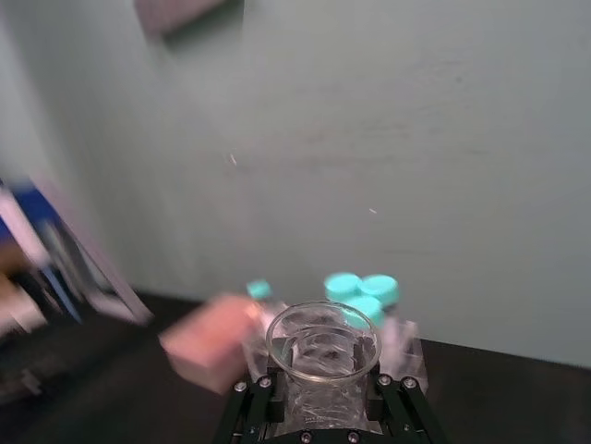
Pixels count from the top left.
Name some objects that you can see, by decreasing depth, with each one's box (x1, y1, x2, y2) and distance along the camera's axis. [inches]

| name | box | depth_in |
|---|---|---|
| blue object | [0, 186, 60, 242] | 21.1 |
| pink box | [160, 293, 260, 393] | 16.2 |
| clear bottle with teal cap | [243, 280, 287, 382] | 15.0 |
| blue object | [247, 279, 272, 301] | 14.7 |
| blue object | [324, 273, 361, 302] | 13.2 |
| blue object | [358, 275, 399, 307] | 12.5 |
| clear bottle with teal cap | [358, 275, 402, 377] | 12.5 |
| blue object | [344, 296, 384, 327] | 11.6 |

